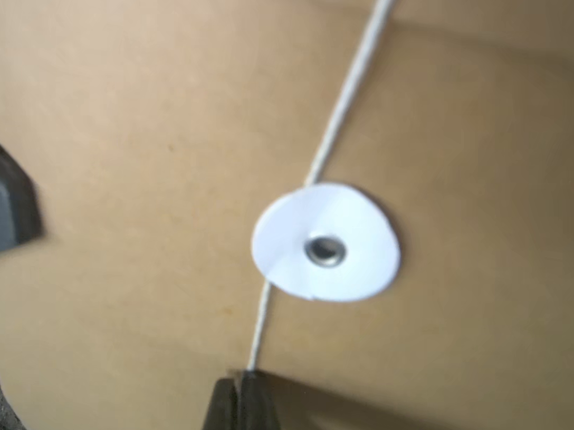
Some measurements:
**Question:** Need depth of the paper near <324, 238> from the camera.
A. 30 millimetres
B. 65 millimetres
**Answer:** B. 65 millimetres

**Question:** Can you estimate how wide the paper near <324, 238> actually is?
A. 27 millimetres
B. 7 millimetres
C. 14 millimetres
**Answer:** A. 27 millimetres

